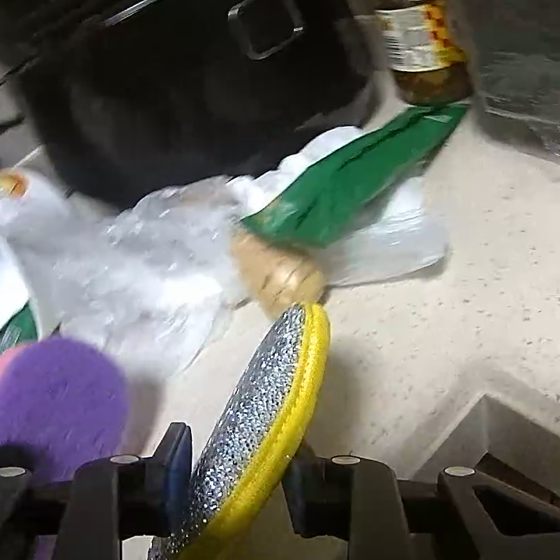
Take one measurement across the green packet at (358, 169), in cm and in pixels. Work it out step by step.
True size: about 3.3 cm
Edges: (341, 147), (378, 194)
Size in pixels = sqrt((378 - 341)^2 + (194 - 147)^2) = 60 px
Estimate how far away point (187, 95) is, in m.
0.309
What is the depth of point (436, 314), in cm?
23.9
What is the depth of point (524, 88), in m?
0.246
